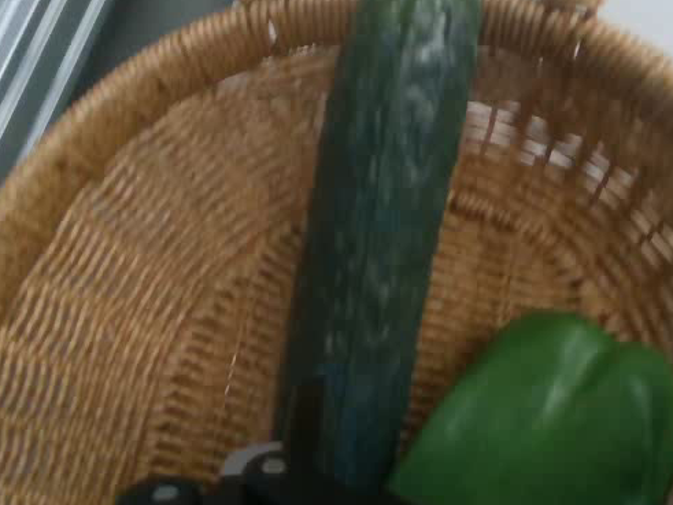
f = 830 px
* **point [605, 335] camera distance:** 227mm.
* **camera range to point [18, 242]:** 258mm.
* **viewer distance to point [202, 316]:** 298mm.
* **point [557, 290] z distance from camera:** 282mm.
* **nearer to lens (point [114, 339] / point [365, 330]):** Point [365, 330].
* **point [365, 330]–point [557, 290] distance:** 89mm.
* **lens-to-point [469, 253] distance:** 292mm.
